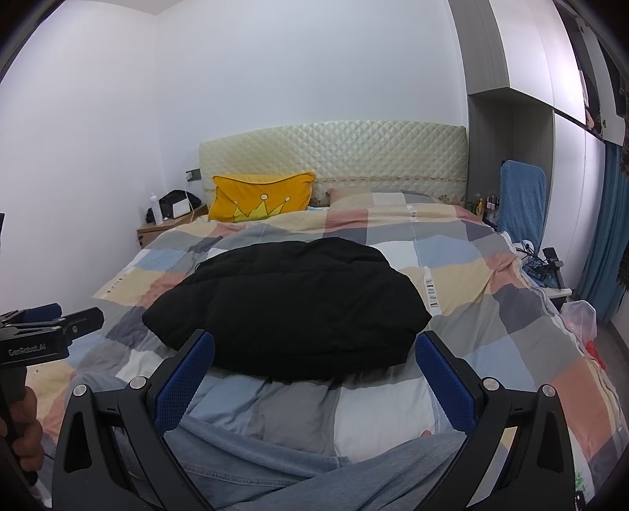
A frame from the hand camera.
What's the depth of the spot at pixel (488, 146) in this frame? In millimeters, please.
1096 mm
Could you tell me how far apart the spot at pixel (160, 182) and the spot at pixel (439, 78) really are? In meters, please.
2.155 m
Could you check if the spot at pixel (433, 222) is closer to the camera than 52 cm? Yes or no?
no
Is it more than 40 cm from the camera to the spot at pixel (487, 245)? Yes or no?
yes
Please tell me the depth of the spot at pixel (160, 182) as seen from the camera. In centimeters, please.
158.7 cm
